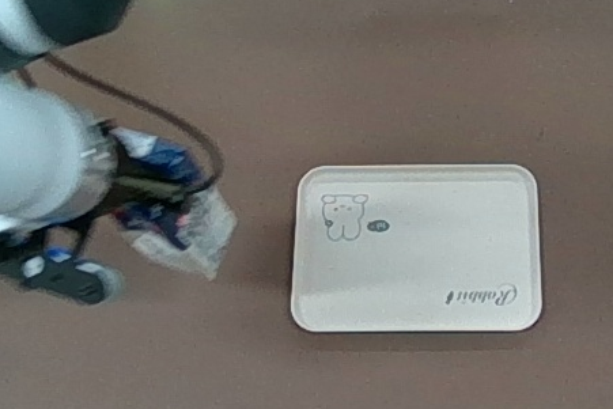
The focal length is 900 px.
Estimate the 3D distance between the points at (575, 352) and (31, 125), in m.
0.714
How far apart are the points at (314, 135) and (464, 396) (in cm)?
39.9
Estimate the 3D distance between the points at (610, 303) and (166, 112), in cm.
64.0
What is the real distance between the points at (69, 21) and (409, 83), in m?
0.733
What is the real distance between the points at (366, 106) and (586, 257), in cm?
35.4
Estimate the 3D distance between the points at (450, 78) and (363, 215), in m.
0.232
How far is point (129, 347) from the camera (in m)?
1.088
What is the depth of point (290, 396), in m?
1.067
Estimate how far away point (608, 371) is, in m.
1.065
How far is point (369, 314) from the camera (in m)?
1.093
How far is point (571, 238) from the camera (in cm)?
112.7
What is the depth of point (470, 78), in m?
1.213
